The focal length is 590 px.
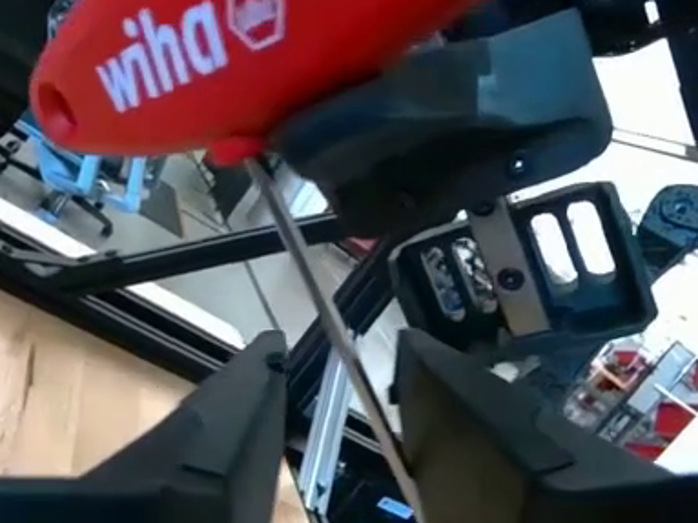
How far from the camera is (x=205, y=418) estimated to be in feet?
0.226

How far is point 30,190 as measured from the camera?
2.909 metres

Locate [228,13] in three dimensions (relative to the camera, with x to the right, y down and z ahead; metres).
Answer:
(-0.013, -0.027, 0.062)

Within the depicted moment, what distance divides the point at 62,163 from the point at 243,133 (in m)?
2.396

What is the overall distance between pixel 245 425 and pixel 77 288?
417mm

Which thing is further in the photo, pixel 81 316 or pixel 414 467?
pixel 81 316

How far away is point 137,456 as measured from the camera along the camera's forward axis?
0.060 m

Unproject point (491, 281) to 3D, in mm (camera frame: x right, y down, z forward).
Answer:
(35, 5, 150)

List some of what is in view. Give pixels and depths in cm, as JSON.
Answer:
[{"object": "red T-handled hex key", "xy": [252, 31], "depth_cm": 6.2}]

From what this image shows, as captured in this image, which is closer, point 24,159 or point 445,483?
point 445,483

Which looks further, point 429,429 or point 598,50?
point 598,50

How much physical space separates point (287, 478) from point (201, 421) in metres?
0.426

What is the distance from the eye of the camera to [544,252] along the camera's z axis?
15.0 cm

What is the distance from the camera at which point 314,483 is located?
1.514ft

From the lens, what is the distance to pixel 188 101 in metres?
0.070

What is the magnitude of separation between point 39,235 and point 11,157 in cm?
297.0

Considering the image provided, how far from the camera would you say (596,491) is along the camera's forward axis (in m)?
0.052

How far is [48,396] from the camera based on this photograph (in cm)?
34.7
